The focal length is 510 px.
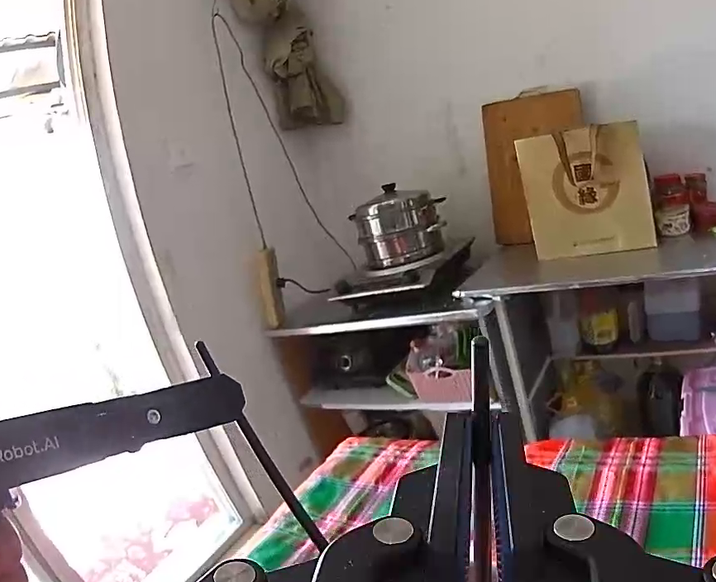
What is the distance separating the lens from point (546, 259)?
1232 millimetres

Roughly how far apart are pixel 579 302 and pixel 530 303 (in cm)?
16.4

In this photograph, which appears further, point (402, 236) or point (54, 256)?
point (54, 256)

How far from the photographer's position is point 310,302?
1659 mm

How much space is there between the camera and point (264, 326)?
1553 mm

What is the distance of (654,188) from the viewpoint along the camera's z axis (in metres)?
1.20

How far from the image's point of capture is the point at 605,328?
4.354 feet

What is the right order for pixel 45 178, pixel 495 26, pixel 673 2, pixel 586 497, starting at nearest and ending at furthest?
1. pixel 586 497
2. pixel 673 2
3. pixel 495 26
4. pixel 45 178

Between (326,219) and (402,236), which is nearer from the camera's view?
(402,236)

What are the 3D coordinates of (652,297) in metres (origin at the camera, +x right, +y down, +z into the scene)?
(0.801, 0.015, 1.228)

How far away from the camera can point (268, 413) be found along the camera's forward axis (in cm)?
154.8

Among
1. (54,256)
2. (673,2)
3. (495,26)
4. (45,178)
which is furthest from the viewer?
(54,256)

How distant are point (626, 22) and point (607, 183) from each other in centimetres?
53.0

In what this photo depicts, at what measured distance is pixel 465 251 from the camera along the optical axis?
145.4cm

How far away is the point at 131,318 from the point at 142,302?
0.10m

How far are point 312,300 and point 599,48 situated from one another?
1185 millimetres

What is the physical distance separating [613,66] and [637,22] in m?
0.15

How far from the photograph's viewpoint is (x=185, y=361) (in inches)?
54.45

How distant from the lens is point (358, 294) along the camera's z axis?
1.36 meters

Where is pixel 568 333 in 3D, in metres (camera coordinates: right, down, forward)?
(0.608, 0.125, 1.389)

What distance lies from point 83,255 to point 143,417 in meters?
1.72

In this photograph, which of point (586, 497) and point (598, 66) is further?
point (598, 66)

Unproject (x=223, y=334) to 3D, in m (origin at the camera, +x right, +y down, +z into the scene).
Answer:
(-0.396, 0.122, 1.450)
